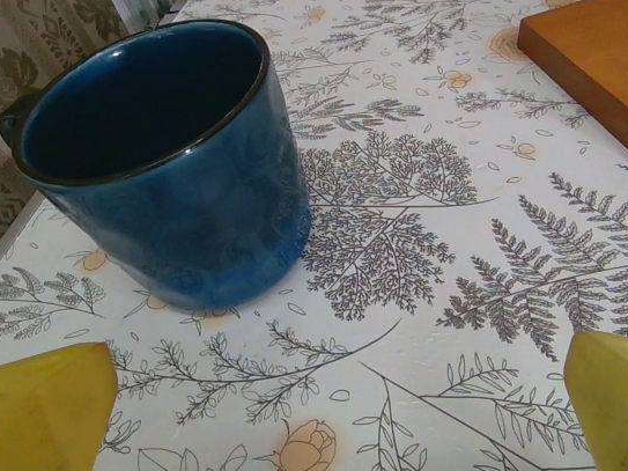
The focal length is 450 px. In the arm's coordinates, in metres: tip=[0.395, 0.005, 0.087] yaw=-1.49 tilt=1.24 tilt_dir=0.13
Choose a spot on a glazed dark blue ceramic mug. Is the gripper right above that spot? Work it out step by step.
Glazed dark blue ceramic mug: pixel (170, 166)
Where the gripper would land: (376, 455)
Offset right in the image ≈ -0.042 m
Offset up in the image ≈ 0.051 m
Image right, in the arm's axes = (cos(yaw), sin(yaw)) = (cos(-1.49), sin(-1.49)) = (0.081, -0.997)
Image up, in the arm's axes = (-sin(yaw), cos(yaw)) = (0.997, 0.081)
Move = offset right × image right + offset up × image up = -0.042 × (0.081, -0.997) + 0.051 × (0.997, 0.081) = (0.047, 0.046) m
New position = tip + move = (0.395, 0.005) + (0.047, 0.046) = (0.442, 0.051) m
Length of the move = √(0.047² + 0.046²) = 0.066 m
Lined up (within 0.02 m)? 0.066 ≥ 0.02, so no
